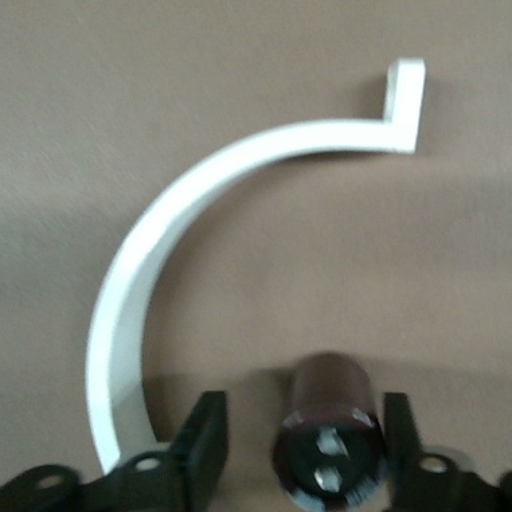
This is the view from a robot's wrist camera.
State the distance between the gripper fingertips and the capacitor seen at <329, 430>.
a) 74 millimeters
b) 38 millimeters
b) 38 millimeters
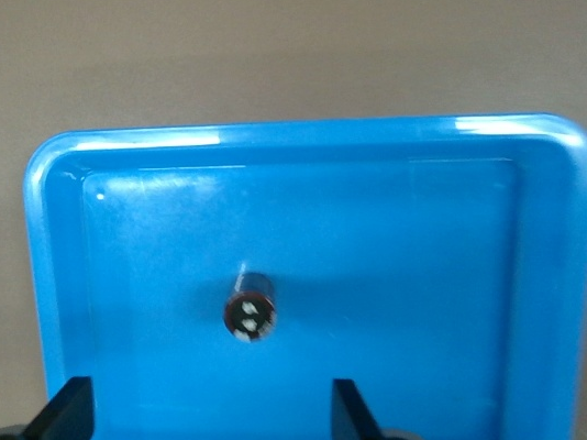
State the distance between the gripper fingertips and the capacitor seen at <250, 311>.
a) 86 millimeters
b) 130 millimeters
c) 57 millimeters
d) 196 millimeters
a) 86 millimeters
